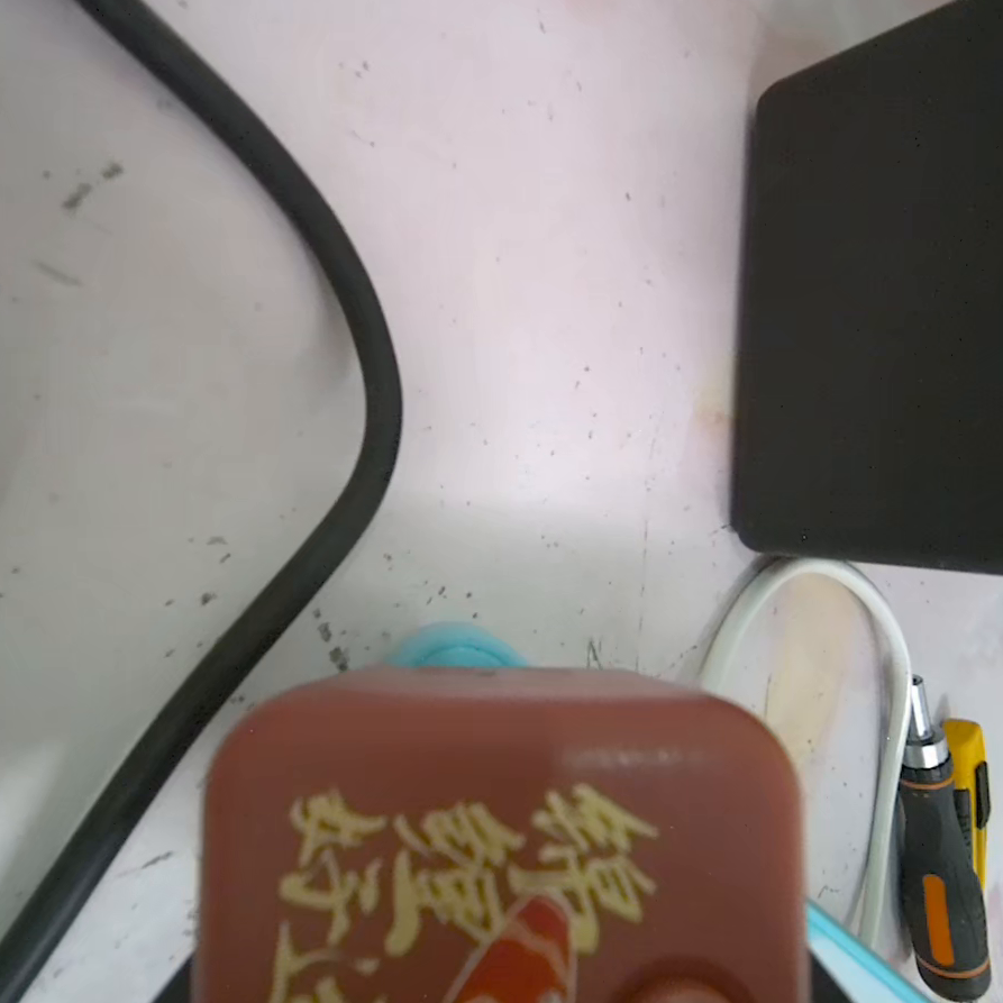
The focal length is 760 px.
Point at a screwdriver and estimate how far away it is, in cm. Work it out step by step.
Location: (939, 883)
Edges: (912, 677), (956, 1002)
Size in pixels = √((956 − 912)² + (1002 − 677)²) = 328 px
Actual size ≈ 15.1 cm
Distance from the camera = focal length × actual size ÷ size in pixels = 760 × 15.1 ÷ 328 = 35.0 cm
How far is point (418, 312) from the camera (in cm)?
15.6
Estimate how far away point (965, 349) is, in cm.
18.9
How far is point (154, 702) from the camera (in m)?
0.122
